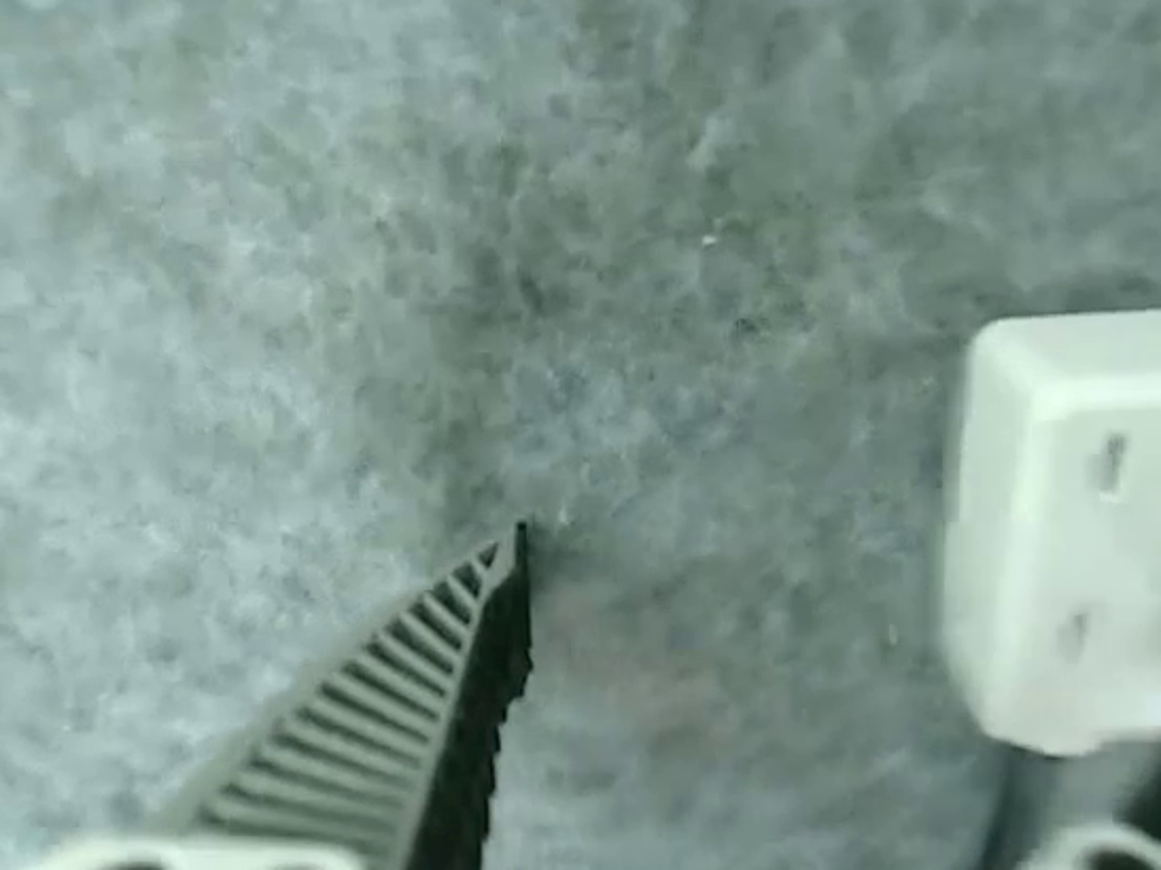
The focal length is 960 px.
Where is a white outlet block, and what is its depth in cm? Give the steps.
Position in the image: (1130, 450)
Edges: (1114, 738), (1136, 312)
Span in the image = √((1136 − 1114)² + (738 − 312)²) = 427 px
Actual span ≈ 4.6 cm
Distance from the camera = focal length × actual span ÷ span in the image = 960 × 4.6 ÷ 427 = 10.3 cm
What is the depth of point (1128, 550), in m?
0.098
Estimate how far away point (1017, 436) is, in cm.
9.7
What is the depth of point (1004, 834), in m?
0.128
